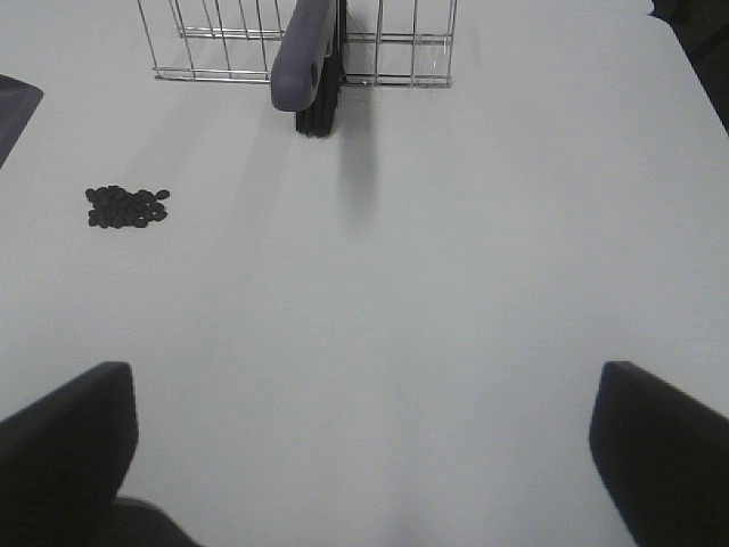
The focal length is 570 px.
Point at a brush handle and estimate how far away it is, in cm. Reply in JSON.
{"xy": [310, 33], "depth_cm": 37.9}
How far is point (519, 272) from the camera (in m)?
0.430
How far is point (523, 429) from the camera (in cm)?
35.4
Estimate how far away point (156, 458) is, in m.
0.342
